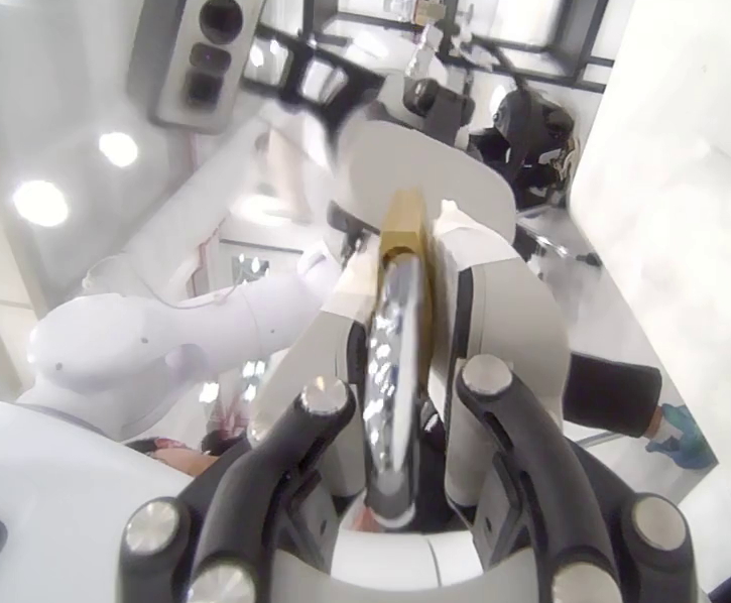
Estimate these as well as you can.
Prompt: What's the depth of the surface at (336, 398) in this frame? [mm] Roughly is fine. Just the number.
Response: 85

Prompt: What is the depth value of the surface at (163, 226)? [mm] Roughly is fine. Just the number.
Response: 5109

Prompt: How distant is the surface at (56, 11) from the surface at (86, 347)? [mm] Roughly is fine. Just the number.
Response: 4821

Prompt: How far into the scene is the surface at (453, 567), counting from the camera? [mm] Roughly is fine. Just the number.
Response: 324

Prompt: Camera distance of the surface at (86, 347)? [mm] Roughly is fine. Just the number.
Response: 463

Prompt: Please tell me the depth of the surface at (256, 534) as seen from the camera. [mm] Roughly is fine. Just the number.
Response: 66

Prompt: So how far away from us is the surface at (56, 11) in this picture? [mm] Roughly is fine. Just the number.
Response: 3984

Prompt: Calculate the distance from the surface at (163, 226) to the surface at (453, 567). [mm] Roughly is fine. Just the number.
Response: 5302

